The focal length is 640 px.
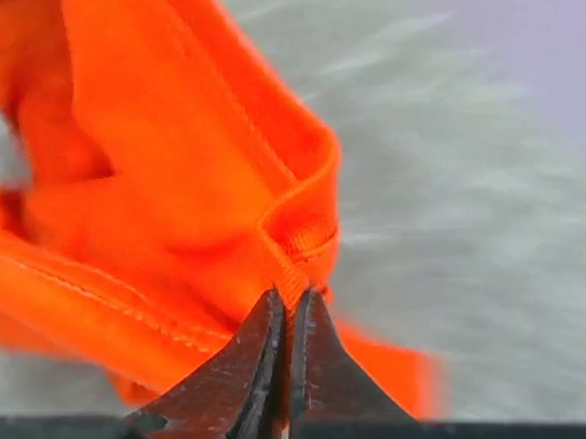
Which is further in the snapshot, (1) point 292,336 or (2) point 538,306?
(2) point 538,306

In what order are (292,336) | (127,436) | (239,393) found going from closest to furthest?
(127,436)
(239,393)
(292,336)

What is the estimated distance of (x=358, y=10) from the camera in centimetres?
54.5

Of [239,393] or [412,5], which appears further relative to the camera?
[412,5]

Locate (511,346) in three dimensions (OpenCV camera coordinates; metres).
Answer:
(0.182, 0.106, 0.522)

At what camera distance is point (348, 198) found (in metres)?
0.510

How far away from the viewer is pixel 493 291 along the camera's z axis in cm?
52.7

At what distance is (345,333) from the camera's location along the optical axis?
0.488 metres

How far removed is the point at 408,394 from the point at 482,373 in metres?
0.075

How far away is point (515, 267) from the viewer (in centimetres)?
53.6

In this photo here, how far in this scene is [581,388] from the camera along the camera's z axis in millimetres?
530

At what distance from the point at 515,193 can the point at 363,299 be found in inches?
6.80

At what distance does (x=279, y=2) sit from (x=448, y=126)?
17.7 cm

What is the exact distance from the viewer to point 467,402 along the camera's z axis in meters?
0.503

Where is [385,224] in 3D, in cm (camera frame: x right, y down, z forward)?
(7.5, 0.4, 51.4)

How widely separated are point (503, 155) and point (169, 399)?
516mm

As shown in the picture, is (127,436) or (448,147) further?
(448,147)

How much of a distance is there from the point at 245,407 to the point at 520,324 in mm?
493

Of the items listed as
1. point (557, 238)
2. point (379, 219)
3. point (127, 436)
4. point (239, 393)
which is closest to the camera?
point (127, 436)

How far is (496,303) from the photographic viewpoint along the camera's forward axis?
52.6 centimetres

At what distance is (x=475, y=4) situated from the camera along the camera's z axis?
1.687 feet

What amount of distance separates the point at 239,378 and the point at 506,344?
475 mm

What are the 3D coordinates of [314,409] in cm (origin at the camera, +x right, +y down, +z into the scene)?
(0.3, 2.4, 8.0)
